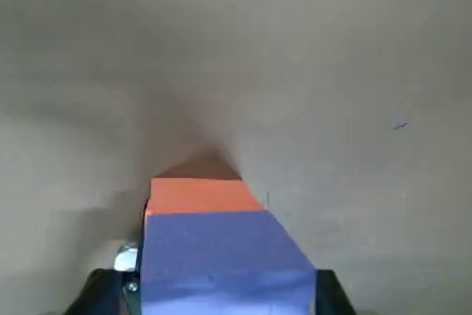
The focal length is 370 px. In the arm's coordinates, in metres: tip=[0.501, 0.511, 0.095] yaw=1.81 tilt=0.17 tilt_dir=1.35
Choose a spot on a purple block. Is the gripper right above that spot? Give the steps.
Purple block: pixel (229, 283)
Spot straight below the gripper: (219, 275)
Gap right in the image ≈ 0.000 m
Gap up in the image ≈ 0.016 m (measured parallel to the ground, though from here the point appears below the landing spot)
Image right, in the arm's axes = (cos(yaw), sin(yaw)) = (cos(1.81), sin(1.81)) = (-0.237, 0.972)
Image up, in the arm's axes = (-sin(yaw), cos(yaw)) = (-0.972, -0.237)
Move = gap right * image right + gap up * image up = 0.000 * (-0.237, 0.972) + 0.016 * (-0.972, -0.237) = (-0.016, -0.004) m
Goal = tip + move = (0.501, 0.511) + (-0.016, -0.004) = (0.485, 0.507) m
Length of the move = sqrt((-0.016)^2 + (-0.004)^2) = 0.016 m
Lined up (within 0.02 m)? 0.016 < 0.02, so yes
